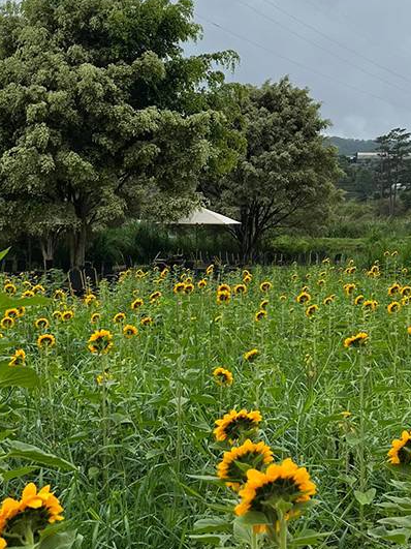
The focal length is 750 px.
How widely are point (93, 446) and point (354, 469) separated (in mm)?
1130

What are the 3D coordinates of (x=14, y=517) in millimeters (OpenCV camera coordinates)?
(-307, 390, 1201)

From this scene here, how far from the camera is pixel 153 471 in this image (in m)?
3.13

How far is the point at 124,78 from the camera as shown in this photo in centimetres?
1449

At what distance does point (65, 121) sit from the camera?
13.9 meters

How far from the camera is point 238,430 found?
2023 millimetres

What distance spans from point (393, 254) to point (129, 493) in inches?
413

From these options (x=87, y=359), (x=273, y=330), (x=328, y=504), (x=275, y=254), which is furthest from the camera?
(x=275, y=254)

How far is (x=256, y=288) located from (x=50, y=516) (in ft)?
22.5

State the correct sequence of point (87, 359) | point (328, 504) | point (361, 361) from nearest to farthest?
point (328, 504) < point (361, 361) < point (87, 359)

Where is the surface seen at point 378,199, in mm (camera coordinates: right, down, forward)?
(13964, -6221, 62324)

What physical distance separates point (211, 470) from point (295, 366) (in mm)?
1721

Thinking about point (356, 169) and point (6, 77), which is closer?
point (6, 77)

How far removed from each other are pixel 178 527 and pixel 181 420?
1.69ft

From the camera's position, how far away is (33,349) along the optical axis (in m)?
4.90

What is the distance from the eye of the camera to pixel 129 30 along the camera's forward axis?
49.0ft

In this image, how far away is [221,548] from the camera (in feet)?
4.46

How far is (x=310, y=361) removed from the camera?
4452 millimetres

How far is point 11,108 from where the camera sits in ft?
45.9

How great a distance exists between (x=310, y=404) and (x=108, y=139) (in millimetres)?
11023

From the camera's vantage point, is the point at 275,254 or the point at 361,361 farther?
the point at 275,254

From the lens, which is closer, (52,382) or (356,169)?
(52,382)

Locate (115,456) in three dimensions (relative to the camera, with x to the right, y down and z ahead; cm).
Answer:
(-40, 79, 329)
